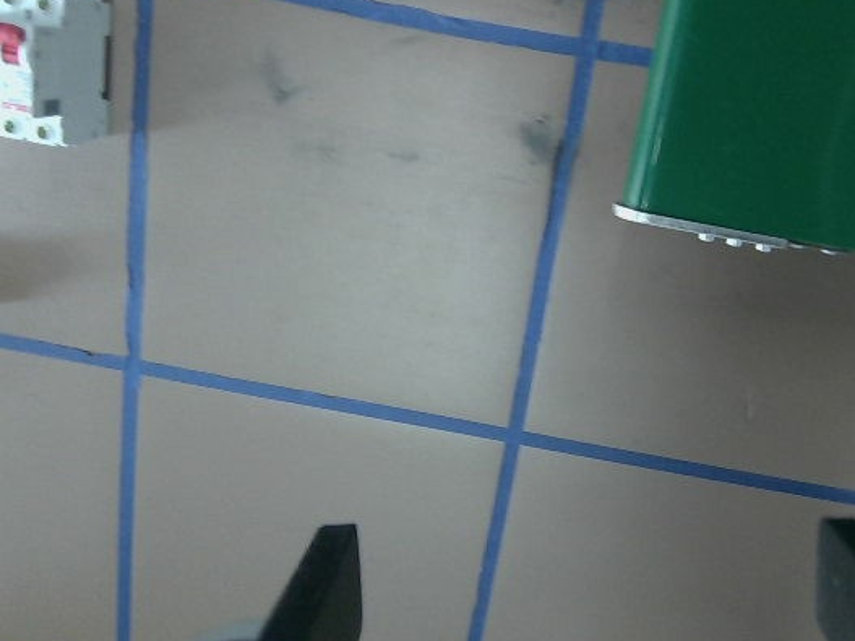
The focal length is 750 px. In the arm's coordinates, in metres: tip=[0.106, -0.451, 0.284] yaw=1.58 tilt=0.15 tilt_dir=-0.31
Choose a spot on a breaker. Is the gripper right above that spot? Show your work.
Breaker: pixel (55, 30)
Going straight down, the gripper lands at: (568, 243)
Offset right in the image ≈ -0.254 m
Offset up in the image ≈ 0.119 m
Image right, in the arm's axes = (cos(yaw), sin(yaw)) = (cos(1.58), sin(1.58)) = (-0.009, 1.000)
Image up, in the arm's axes = (-sin(yaw), cos(yaw)) = (-1.000, -0.009)
Move = offset right · image right + offset up · image up = -0.254 · (-0.009, 1.000) + 0.119 · (-1.000, -0.009) = (-0.117, -0.255) m
Target = tip + move = (0.106, -0.451) + (-0.117, -0.255) = (-0.011, -0.706) m
Length of the move = √((-0.117)² + (-0.255)²) = 0.281 m
Lined up (within 0.02 m)? 0.281 ≥ 0.02, so no
